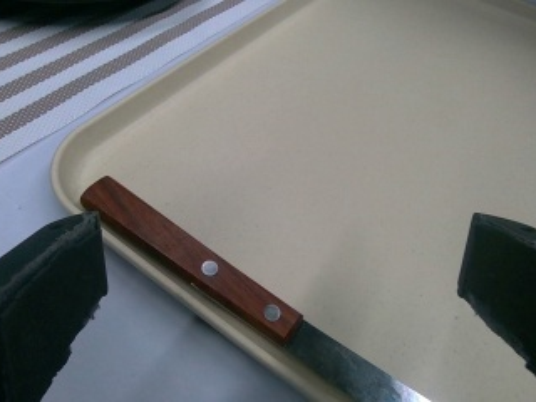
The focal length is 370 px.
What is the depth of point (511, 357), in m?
0.138
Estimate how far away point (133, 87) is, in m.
0.206
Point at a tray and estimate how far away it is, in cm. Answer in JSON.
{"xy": [376, 118], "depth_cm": 21.4}
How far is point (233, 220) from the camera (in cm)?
16.0
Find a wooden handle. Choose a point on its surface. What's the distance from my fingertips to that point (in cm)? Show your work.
Where the fingertips would meet: pixel (280, 225), depth ~ 11.4 cm
Wooden handle: pixel (133, 218), depth ~ 14.3 cm
Forward = object depth - fingertip depth = 14.3 - 11.4 = 2.9 cm
Right of the fingertips ~ -5.5 cm
Down from the fingertips ~ -0.1 cm
Total distance = sqrt(forward**2 + right**2 + down**2) = sqrt(2.9**2 + (-5.5)**2 + (-0.1)**2) = 6.2 cm
